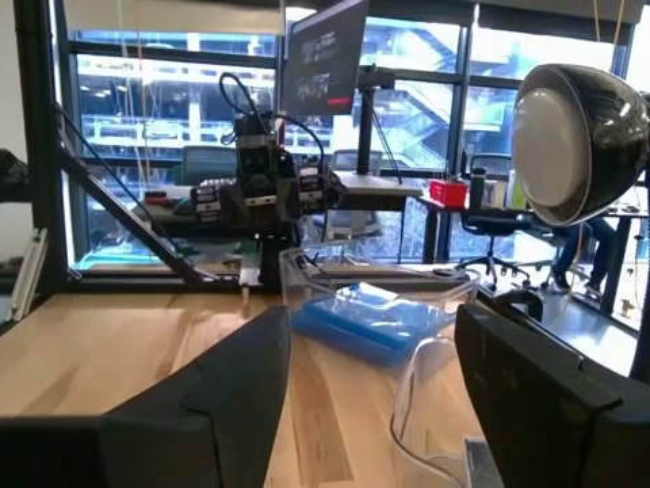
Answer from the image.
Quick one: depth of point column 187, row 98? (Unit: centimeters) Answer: 310.2 centimeters, roughly.
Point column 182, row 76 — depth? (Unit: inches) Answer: About 120.5 inches.
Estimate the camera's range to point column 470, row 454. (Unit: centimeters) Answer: I'd estimate 38.1 centimeters.
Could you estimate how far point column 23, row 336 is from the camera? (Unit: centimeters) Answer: About 57.3 centimeters.
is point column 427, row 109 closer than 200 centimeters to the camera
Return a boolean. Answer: false
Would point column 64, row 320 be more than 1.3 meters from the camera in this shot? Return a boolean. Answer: false
